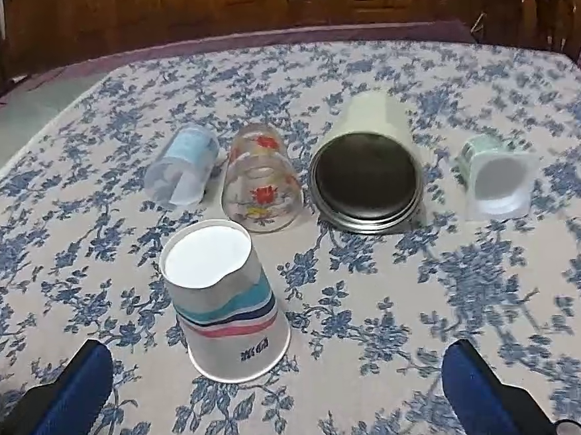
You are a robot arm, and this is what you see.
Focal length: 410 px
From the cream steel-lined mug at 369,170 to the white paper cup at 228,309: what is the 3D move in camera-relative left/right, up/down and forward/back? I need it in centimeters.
Left by 10.2 centimeters; down by 9.1 centimeters; back by 11.8 centimeters.

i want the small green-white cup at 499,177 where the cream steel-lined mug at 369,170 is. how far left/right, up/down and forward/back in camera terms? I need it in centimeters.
Left by 10.6 centimeters; up by 0.6 centimeters; forward by 3.0 centimeters.

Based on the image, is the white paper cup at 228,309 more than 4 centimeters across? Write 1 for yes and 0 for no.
1

